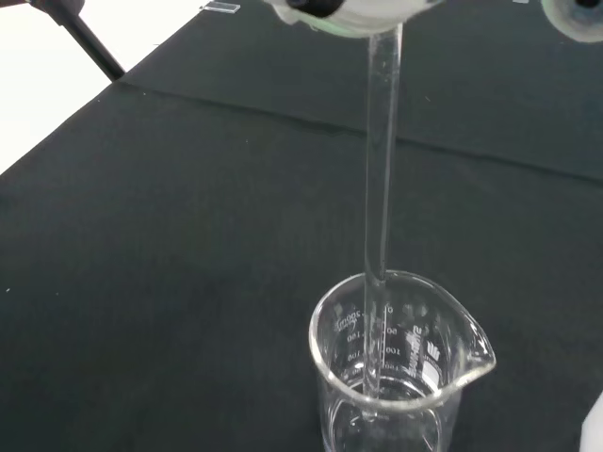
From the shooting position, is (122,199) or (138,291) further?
(122,199)

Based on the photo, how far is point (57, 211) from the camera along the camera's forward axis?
0.451 meters

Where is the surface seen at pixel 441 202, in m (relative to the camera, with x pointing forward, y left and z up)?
(0.431, -0.102, 0.018)

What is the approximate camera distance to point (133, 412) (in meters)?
0.324

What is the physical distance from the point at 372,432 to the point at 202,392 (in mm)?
130

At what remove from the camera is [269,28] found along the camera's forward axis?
0.651 meters

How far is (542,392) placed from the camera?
318mm

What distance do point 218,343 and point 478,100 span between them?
328 millimetres

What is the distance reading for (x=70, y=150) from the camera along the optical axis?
50.8 centimetres

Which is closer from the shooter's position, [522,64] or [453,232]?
[453,232]

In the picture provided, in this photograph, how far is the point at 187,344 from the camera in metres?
0.354

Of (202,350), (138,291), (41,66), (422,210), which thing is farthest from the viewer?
(41,66)

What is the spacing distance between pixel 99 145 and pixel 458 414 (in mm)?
372

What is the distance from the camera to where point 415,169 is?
46.0 centimetres

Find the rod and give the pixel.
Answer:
(381, 188)

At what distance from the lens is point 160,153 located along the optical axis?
0.495 meters

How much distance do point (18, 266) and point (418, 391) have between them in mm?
289

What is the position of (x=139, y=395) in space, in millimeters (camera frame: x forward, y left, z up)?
(332, 94, -97)
